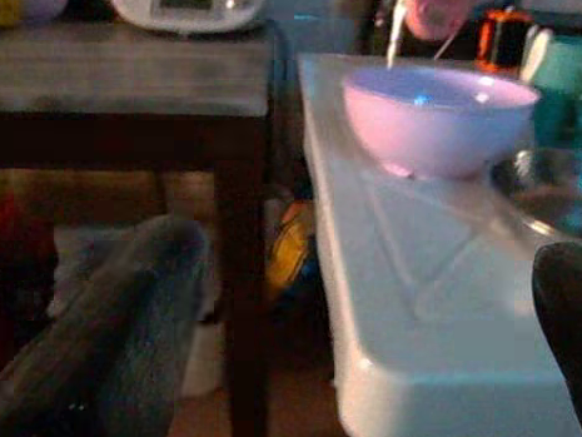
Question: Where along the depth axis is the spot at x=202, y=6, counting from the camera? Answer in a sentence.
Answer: I'd estimate 87.4 cm.

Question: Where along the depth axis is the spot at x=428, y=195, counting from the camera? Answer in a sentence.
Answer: I'd estimate 34.4 cm.

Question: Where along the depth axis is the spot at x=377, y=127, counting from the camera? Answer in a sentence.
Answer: I'd estimate 34.6 cm.

